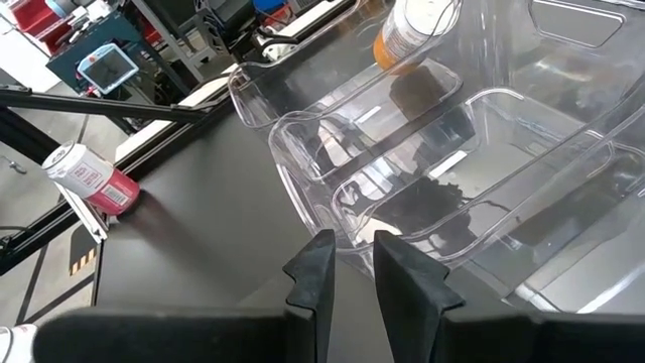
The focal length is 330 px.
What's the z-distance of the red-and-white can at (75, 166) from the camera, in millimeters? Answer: 459 millimeters
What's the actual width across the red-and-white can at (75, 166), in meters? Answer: 0.063 meters
